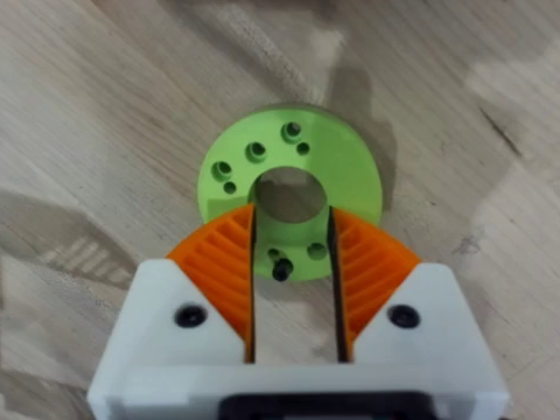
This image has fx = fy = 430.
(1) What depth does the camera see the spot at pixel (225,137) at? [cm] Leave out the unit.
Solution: 19.1
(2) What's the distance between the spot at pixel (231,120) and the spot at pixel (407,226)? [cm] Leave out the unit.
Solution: 10.4
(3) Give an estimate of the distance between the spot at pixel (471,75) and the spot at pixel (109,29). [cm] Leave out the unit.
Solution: 16.7
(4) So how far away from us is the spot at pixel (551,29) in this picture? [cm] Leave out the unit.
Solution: 17.3
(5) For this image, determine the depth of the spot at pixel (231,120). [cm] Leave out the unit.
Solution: 20.9
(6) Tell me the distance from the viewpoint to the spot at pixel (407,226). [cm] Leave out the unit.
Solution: 21.8
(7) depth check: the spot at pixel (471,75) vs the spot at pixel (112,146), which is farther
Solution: spot at pixel (112,146)
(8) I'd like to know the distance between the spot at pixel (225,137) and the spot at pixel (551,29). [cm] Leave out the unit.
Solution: 14.4
